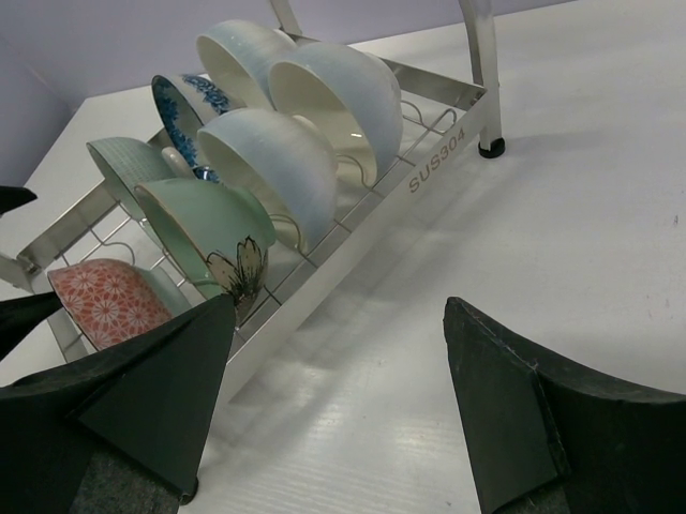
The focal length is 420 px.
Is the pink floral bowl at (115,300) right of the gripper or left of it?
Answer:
left
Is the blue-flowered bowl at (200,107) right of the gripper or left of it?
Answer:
left
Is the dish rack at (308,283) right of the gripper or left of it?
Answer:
left
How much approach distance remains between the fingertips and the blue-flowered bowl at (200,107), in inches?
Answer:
9.2 in
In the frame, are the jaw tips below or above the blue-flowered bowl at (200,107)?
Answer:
below
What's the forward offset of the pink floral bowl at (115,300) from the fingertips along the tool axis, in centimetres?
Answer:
5.8 cm
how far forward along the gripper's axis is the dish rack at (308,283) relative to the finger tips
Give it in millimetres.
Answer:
88 mm
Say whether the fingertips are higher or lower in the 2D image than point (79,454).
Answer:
higher
